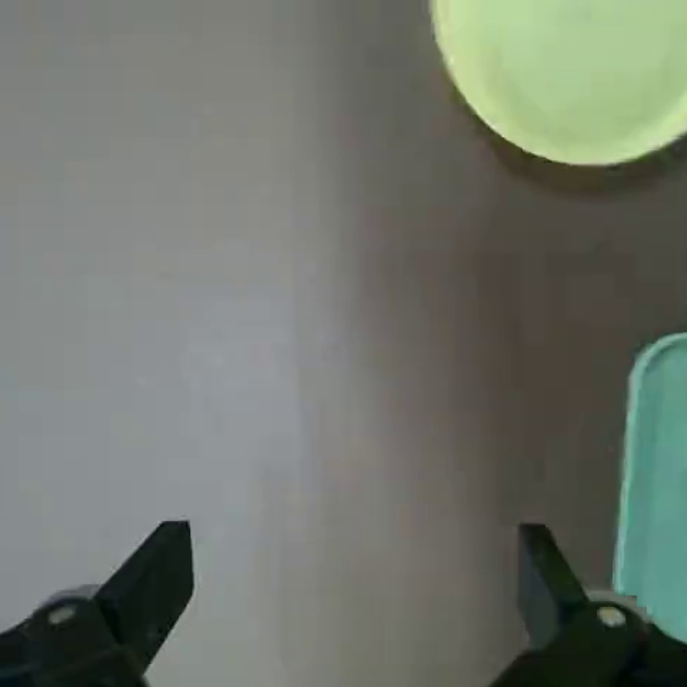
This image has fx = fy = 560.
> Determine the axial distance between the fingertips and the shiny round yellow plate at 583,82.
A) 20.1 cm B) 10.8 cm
A
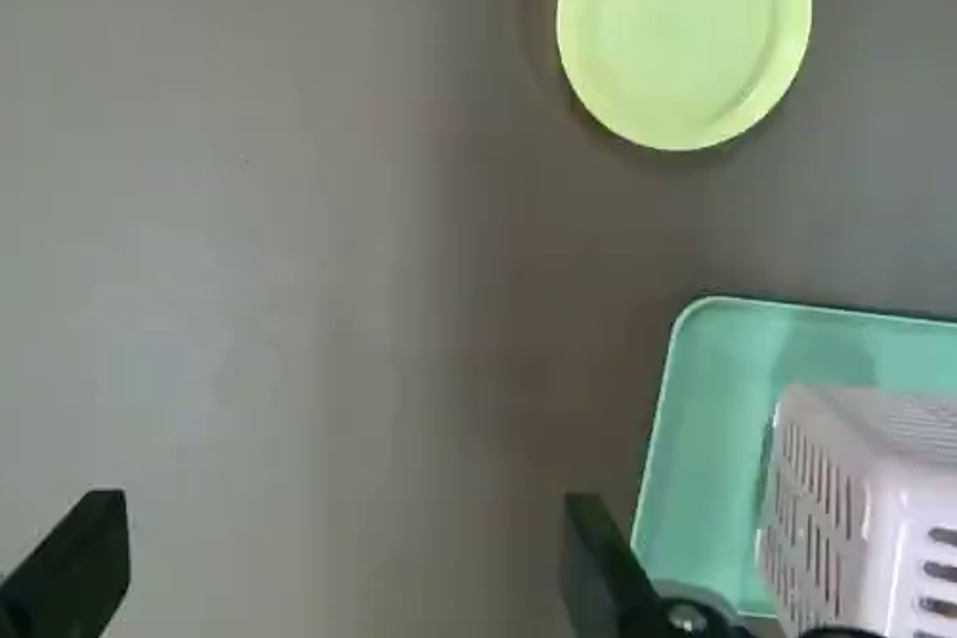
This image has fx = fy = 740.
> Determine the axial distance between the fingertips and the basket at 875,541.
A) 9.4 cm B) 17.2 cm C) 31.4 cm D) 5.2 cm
B
